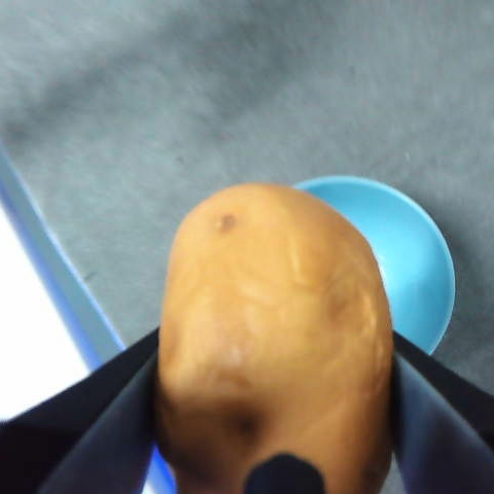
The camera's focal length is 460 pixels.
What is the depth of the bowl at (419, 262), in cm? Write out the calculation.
Physical span: about 9.6 cm
Edge pixels: (346, 176), (448, 324)
Span in the image = sqrt((448 - 346)^2 + (324 - 176)^2) = 180 px
Distance from the camera = focal length * physical span / span in the image = 460 * 9.6 / 180 = 24.5 cm
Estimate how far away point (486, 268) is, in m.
0.285
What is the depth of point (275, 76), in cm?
36.1
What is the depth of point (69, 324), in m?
0.332
